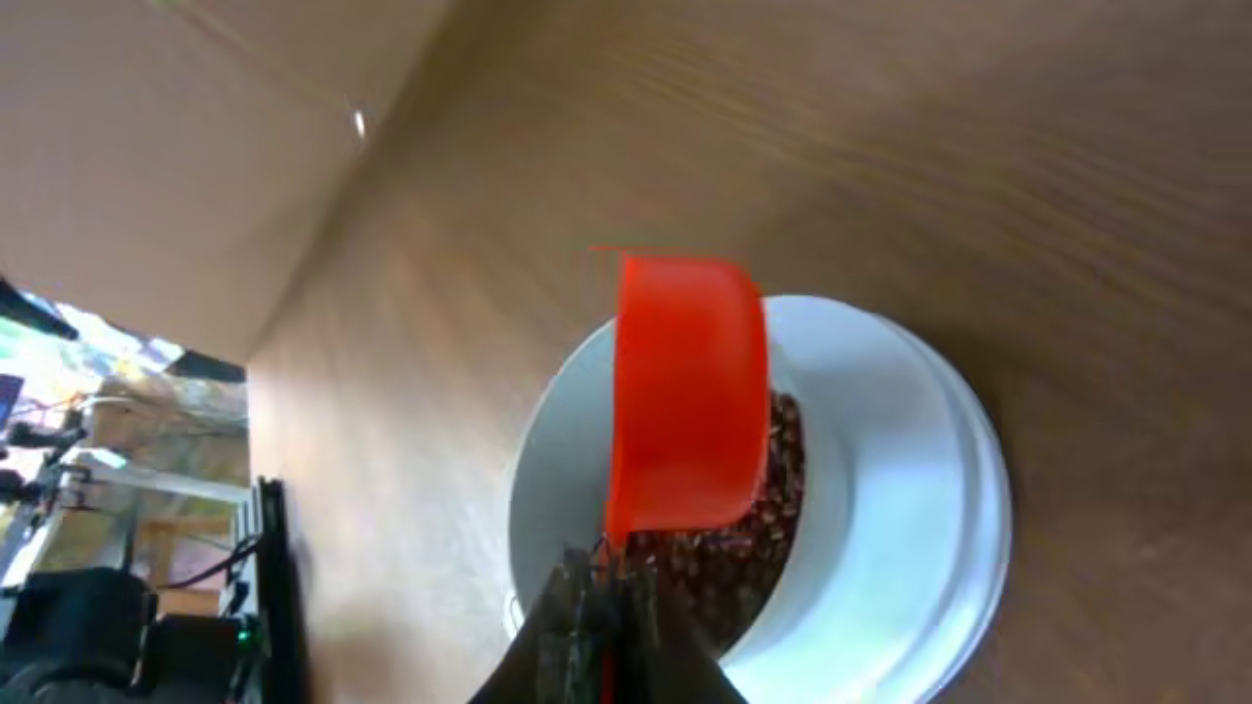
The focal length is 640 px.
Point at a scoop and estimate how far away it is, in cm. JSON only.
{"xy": [689, 354], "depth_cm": 10.0}
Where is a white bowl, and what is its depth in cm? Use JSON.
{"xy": [867, 628], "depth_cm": 17.8}
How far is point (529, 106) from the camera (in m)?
0.556
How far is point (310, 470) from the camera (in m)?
0.614
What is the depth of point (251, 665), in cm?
47.1
